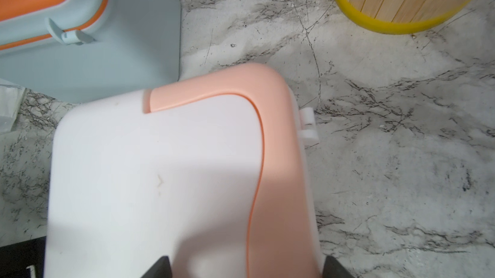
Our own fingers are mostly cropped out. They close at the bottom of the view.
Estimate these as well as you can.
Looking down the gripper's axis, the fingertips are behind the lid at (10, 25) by 13 cm.
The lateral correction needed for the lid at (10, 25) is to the left.
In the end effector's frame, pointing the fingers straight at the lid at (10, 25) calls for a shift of 20 cm left and 11 cm up.
